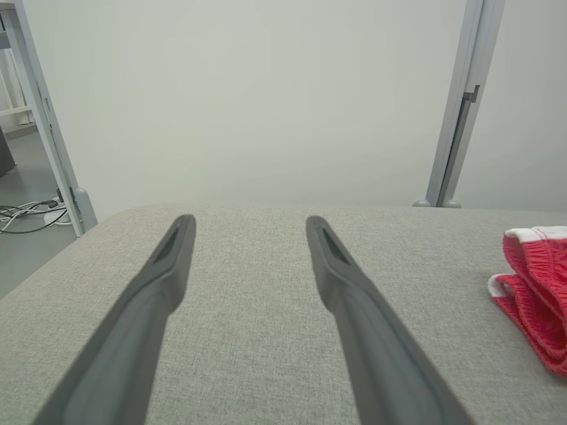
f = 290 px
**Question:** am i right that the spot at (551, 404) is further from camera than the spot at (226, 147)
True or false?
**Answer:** False.

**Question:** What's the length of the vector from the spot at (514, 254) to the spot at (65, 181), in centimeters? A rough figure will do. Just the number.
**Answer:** 115

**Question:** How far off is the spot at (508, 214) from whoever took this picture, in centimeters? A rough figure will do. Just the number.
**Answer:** 41

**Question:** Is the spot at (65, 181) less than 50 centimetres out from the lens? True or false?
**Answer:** False.

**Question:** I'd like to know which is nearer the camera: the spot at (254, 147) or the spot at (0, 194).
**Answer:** spot at (254, 147)

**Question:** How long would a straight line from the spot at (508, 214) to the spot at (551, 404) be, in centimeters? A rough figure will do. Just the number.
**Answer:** 29

